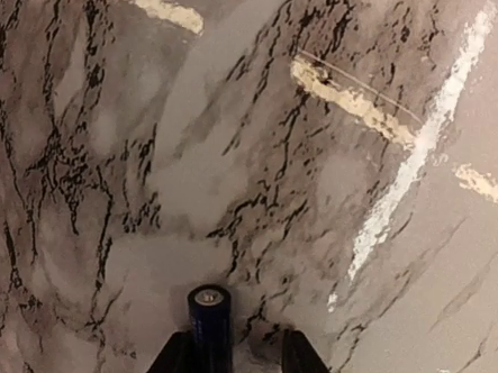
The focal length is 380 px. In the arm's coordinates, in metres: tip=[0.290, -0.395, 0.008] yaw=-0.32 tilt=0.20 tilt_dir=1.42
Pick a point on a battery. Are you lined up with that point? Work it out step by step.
Battery: at (210, 353)
Where the gripper would land: (238, 348)
Offset right in the image ≈ -0.007 m
Offset up in the image ≈ 0.001 m
Image right, in the arm's axes = (cos(yaw), sin(yaw)) = (cos(-0.32), sin(-0.32)) = (0.949, -0.315)
Image up, in the arm's axes = (-sin(yaw), cos(yaw)) = (0.315, 0.949)
Move = offset right × image right + offset up × image up = -0.007 × (0.949, -0.315) + 0.001 × (0.315, 0.949) = (-0.006, 0.003) m
New position = tip + move = (0.290, -0.395) + (-0.006, 0.003) = (0.284, -0.392) m
Distance to move = √((-0.006)² + 0.003²) = 0.007 m
Lined up (within 0.02 m)? 0.007 < 0.02, so yes
